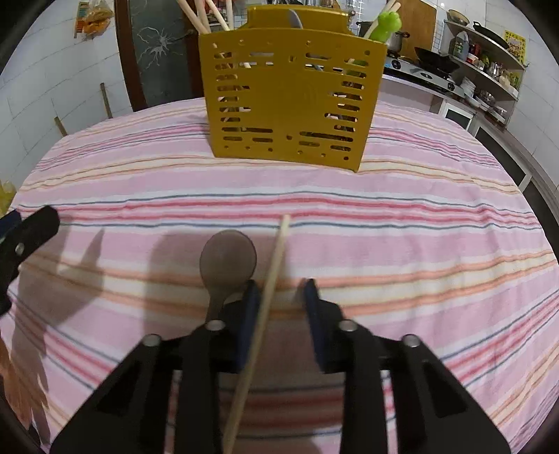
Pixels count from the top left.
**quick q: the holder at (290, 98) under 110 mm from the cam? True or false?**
false

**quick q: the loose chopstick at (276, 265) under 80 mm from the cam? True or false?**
false

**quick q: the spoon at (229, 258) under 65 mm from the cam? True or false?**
false

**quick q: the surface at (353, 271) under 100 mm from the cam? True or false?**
false

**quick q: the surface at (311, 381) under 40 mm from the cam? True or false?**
false

